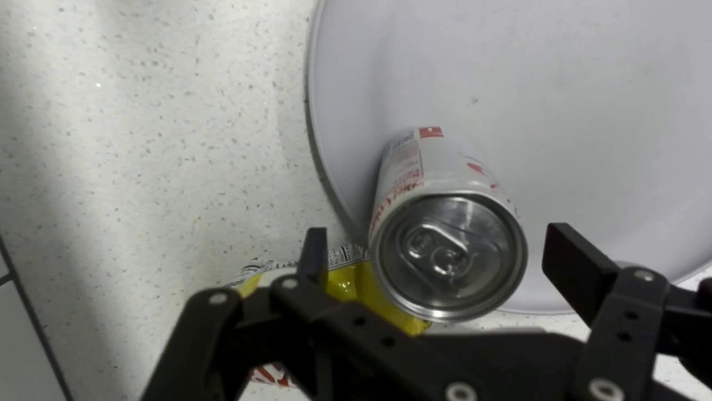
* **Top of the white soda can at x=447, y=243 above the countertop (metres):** 0.106
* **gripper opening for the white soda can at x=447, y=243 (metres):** 0.053
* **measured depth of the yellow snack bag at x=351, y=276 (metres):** 0.238
